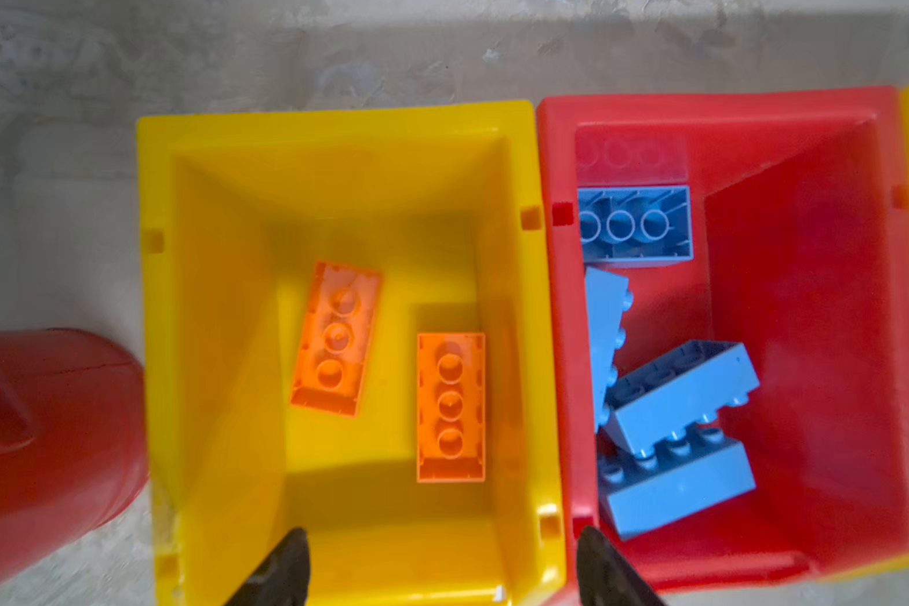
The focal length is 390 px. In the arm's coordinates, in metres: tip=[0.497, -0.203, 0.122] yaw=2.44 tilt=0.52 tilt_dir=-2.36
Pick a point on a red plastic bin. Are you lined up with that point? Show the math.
Red plastic bin: pixel (797, 288)
Going straight down, the gripper lands at: (428, 448)
Error right in the picture ≈ 0.145 m
Error up in the picture ≈ 0.065 m
Picture right, in the arm's axes = (cos(yaw), sin(yaw)) = (cos(2.44), sin(2.44)) = (-0.764, 0.645)
Picture up, in the arm's axes = (-sin(yaw), cos(yaw)) = (-0.645, -0.764)
Move = error right · picture right + error up · picture up = 0.145 · (-0.764, 0.645) + 0.065 · (-0.645, -0.764) = (-0.153, 0.044) m
Target = tip + move = (0.497, -0.203) + (-0.153, 0.044) = (0.344, -0.159) m
Distance to move = √((-0.153)² + 0.044²) = 0.159 m
Lined up (within 0.02 m)? 0.159 ≥ 0.02, so no
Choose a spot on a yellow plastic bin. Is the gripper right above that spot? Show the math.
Yellow plastic bin: pixel (341, 120)
Going straight down, the gripper lands at: (428, 448)
Error right in the picture ≈ -0.029 m
Error up in the picture ≈ 0.108 m
Picture right, in the arm's axes = (cos(yaw), sin(yaw)) = (cos(2.44), sin(2.44)) = (-0.764, 0.645)
Picture up, in the arm's axes = (-sin(yaw), cos(yaw)) = (-0.645, -0.764)
Move = error right · picture right + error up · picture up = -0.029 · (-0.764, 0.645) + 0.108 · (-0.645, -0.764) = (-0.048, -0.101) m
Target = tip + move = (0.497, -0.203) + (-0.048, -0.101) = (0.449, -0.304) m
Distance to move = √((-0.048)² + (-0.101)²) = 0.112 m
Lined up (within 0.02 m)? 0.112 ≥ 0.02, so no
